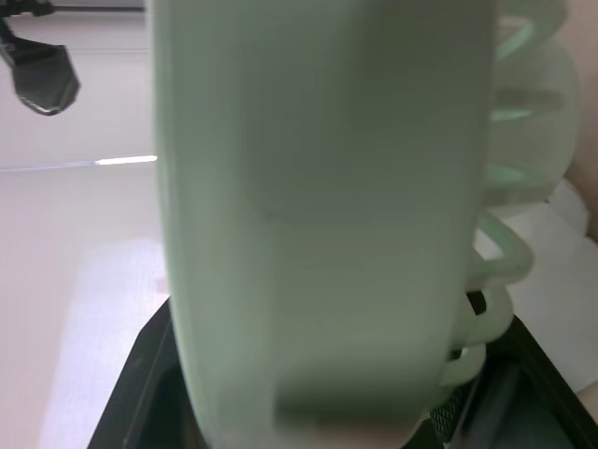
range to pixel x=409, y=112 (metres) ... 0.049
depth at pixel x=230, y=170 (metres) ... 0.049
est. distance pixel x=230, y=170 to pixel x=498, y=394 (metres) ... 0.060
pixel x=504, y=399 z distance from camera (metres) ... 0.064
